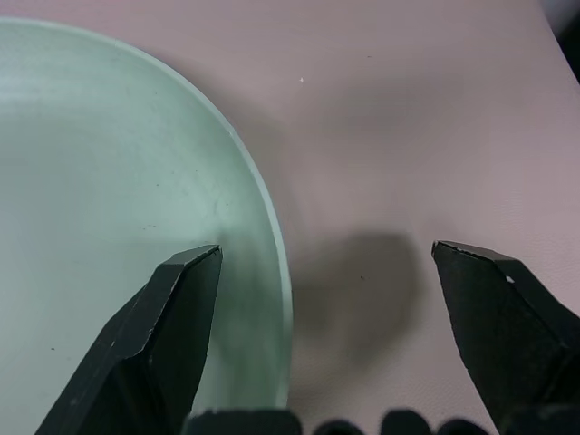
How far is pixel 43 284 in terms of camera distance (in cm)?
10.8

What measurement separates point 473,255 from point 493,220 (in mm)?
46

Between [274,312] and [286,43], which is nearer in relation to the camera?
[274,312]

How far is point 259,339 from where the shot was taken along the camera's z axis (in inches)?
3.76

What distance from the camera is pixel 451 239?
0.388ft

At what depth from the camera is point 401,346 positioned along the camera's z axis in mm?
106

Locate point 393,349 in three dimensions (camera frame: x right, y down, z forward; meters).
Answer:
(0.033, 0.040, 0.106)

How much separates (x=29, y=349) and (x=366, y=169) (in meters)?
0.120

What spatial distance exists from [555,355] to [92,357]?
8.0cm

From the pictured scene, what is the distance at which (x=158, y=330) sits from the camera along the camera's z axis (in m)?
0.064

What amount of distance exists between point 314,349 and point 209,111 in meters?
0.078

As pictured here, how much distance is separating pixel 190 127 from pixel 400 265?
0.080 meters

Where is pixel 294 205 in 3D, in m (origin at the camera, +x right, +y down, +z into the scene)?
(0.003, -0.004, 0.121)

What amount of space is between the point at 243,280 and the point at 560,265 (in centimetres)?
10.6

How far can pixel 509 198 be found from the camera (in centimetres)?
12.4

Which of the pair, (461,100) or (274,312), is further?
(461,100)

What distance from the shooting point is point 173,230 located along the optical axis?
0.377ft

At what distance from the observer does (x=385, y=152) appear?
12.7 cm

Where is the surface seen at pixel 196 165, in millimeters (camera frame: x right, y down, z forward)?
(-29, -17, 114)

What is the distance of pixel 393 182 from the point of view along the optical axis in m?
0.124
